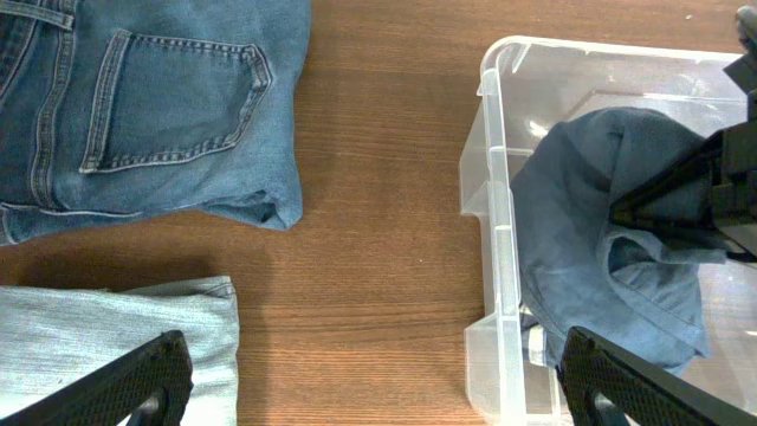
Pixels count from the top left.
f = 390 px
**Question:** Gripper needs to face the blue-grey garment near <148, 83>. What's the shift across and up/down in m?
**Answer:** 0.209 to the left, 0.026 up

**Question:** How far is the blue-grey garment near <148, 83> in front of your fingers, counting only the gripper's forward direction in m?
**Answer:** 0.286

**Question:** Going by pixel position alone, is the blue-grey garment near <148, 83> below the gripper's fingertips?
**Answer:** no

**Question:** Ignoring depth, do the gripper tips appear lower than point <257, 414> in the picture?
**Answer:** no

